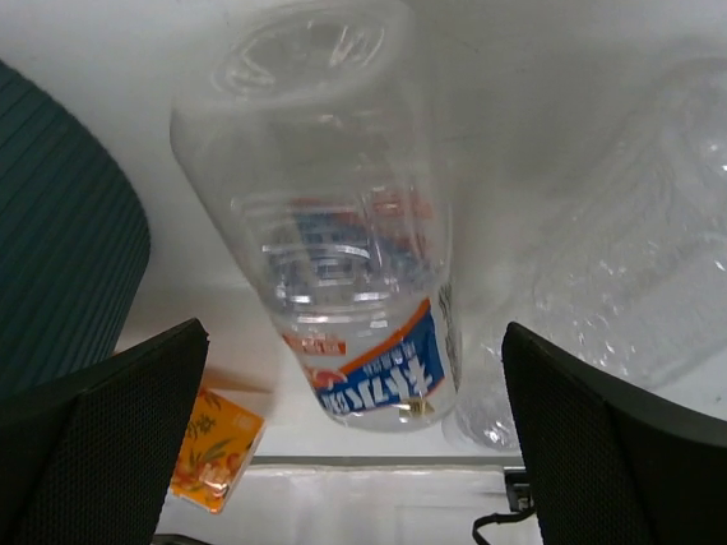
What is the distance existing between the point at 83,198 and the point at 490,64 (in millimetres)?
147

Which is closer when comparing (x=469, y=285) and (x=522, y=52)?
(x=522, y=52)

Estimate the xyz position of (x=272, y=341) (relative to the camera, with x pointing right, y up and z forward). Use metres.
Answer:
(-0.052, -0.040, 0.290)

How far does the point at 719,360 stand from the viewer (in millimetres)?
253

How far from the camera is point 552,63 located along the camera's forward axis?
0.483 feet

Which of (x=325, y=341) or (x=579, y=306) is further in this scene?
(x=579, y=306)

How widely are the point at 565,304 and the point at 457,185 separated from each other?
9.0 centimetres

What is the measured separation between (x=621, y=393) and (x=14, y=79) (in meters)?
0.20

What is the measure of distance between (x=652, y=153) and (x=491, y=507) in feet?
1.36

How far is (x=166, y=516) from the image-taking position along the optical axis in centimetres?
66.9

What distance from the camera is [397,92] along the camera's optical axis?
0.527 feet

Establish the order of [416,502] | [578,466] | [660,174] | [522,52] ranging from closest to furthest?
[578,466] < [522,52] < [660,174] < [416,502]

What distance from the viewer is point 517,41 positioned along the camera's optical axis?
144 mm

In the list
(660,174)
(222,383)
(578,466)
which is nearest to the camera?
(578,466)

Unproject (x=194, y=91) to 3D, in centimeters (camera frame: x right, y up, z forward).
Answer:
(-5.7, 6.2, 17.0)

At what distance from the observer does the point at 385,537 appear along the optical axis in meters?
0.62

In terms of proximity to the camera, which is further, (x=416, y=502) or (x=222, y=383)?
(x=416, y=502)

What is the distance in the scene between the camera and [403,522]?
55.6 cm

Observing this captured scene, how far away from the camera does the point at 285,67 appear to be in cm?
15.9

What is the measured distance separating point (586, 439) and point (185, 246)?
0.20m

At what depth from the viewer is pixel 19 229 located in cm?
15.4

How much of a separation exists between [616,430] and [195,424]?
0.881ft

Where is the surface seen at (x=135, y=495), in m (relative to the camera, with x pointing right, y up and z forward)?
(-0.049, -0.048, 0.107)
